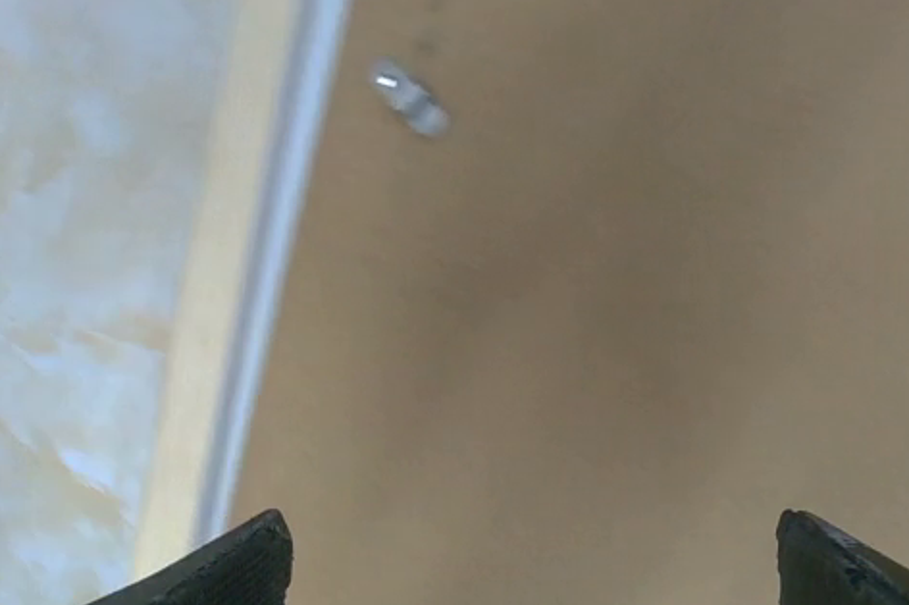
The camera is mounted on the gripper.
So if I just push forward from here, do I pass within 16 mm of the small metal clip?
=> nope
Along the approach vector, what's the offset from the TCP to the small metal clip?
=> 123 mm
